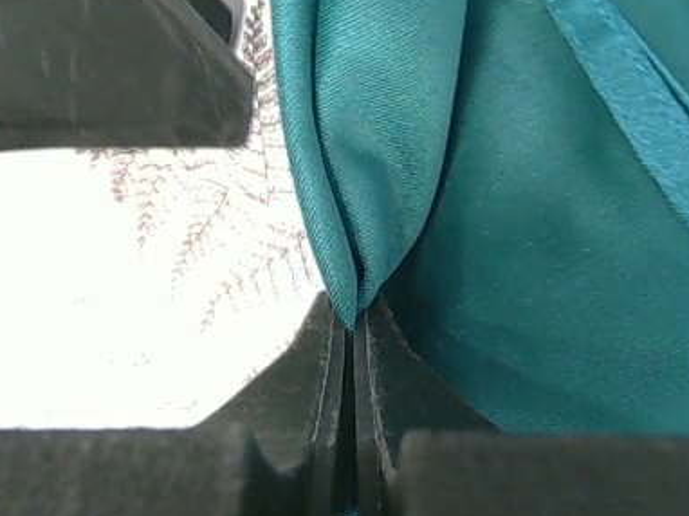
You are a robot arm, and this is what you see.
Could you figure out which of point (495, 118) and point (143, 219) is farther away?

point (143, 219)

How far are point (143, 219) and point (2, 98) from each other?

0.085 m

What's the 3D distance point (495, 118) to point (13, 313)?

0.156 m

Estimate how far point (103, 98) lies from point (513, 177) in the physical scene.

0.074 m

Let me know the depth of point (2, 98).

0.094 m

